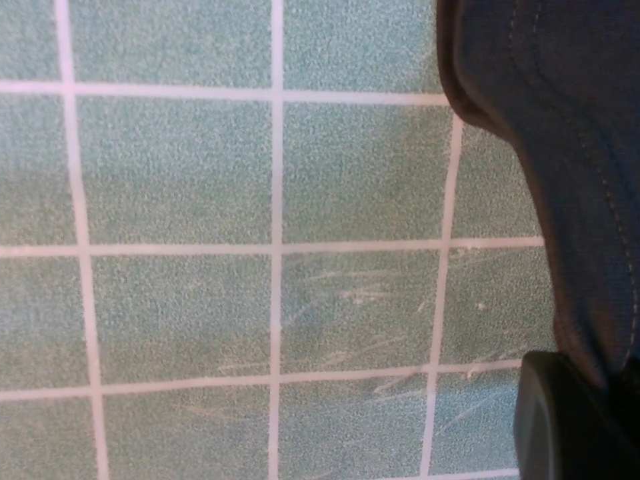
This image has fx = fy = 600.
How much more distant than the surface at (495, 72) is the surface at (219, 425), in cm? Reply in plain English.
=> I'd say 2.5 centimetres.
Kindly provide the distance between the surface at (71, 259) and the surface at (477, 343). Give it in cm. Reply in plain English.
=> Around 11.5 centimetres, point to point.
Is the surface at (477, 343) set back farther from the camera than the surface at (583, 69)? Reply YES or NO.
=> YES
What's the distance to the surface at (71, 259) from the camera position, in cm? Reply in plain English.
=> Maybe 15.3 centimetres.
From the camera, how far is the surface at (327, 166), in cm? Reply in plain English.
=> Somewhere near 15.6 centimetres.
Depth estimate for the surface at (329, 239), please. Give it in cm. Reply in plain English.
=> It's about 16.1 centimetres away.
How distant is the surface at (495, 72) from the surface at (329, 239), in cm? Reply in plain English.
=> Roughly 5.9 centimetres.
